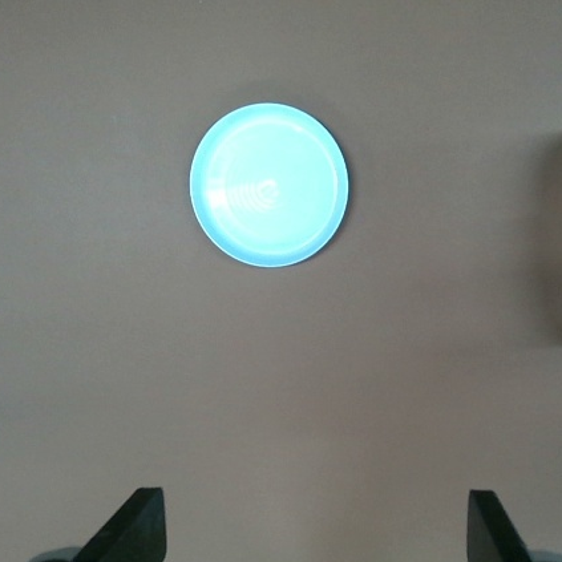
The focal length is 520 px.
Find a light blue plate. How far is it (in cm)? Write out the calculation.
Location: (269, 172)
Edge pixels: (269, 104), (269, 266)
Size in the image = 266 - 104 = 162 px
Real size ≈ 18.5 cm
Distance from the camera = focal length × real size / size in the image = 520 × 18.5 / 162 = 59.4 cm
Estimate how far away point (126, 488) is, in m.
0.689
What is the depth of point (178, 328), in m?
0.648
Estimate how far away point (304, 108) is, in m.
0.598
